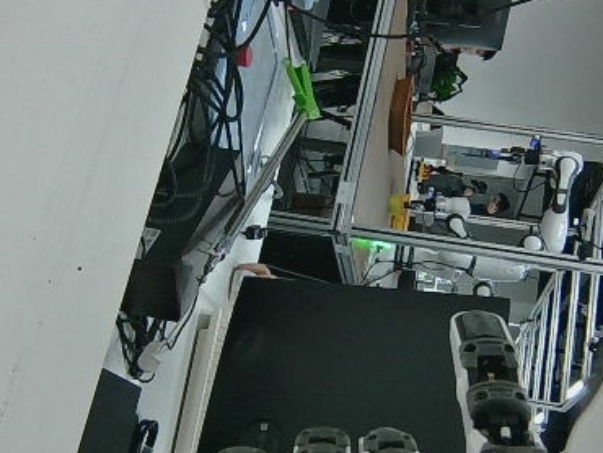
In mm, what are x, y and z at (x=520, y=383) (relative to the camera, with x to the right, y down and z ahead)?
(62, 44, 208)

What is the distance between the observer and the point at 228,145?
0.863 metres

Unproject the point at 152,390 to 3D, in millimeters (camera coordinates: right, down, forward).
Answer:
(-177, 195, 899)

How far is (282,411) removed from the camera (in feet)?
2.573

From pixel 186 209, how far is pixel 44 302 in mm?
288

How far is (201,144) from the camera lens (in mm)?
838

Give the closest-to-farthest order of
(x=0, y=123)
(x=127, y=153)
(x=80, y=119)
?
(x=0, y=123) < (x=80, y=119) < (x=127, y=153)

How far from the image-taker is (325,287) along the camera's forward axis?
2.795 ft

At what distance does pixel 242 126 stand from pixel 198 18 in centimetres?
24.6

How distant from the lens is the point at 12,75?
0.441 metres

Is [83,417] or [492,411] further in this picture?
[83,417]

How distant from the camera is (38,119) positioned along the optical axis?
47.2 cm

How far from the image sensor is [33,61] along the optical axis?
458 mm

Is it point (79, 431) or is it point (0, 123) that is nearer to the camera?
point (0, 123)

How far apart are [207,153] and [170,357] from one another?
271 mm

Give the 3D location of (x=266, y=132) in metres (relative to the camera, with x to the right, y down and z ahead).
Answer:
(-0.053, -0.141, 1.161)

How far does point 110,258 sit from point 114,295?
34 mm

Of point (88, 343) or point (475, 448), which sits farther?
point (88, 343)

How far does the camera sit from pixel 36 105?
0.468m

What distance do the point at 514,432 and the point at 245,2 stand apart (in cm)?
78.9

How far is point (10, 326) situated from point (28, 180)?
9.0 cm

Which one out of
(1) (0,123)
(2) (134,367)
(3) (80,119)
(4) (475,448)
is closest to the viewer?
(4) (475,448)

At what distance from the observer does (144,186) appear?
24.85 inches
